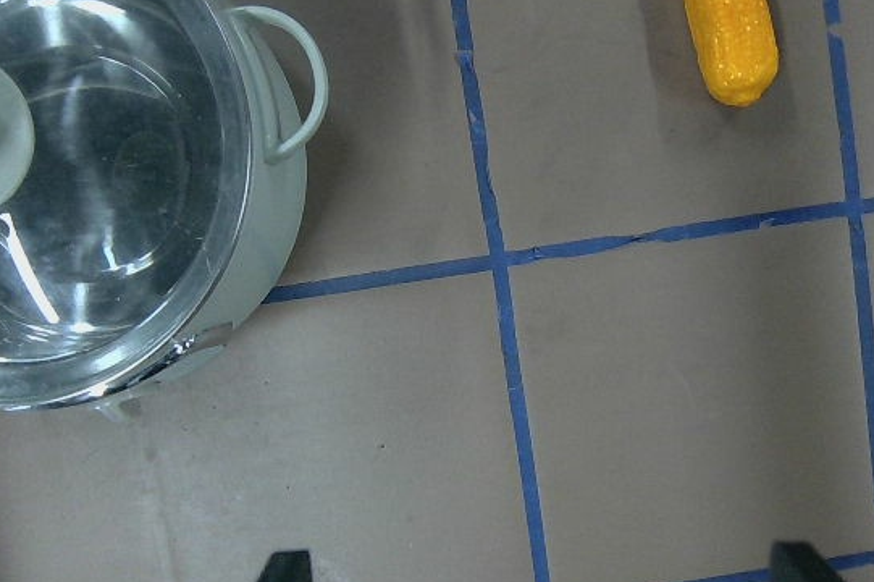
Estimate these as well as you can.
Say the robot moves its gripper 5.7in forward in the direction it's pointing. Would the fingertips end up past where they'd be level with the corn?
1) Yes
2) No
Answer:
2
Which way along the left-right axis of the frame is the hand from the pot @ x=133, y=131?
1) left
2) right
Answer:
2
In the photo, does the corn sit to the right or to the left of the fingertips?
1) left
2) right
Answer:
2
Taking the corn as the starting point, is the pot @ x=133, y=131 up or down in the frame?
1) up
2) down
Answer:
2
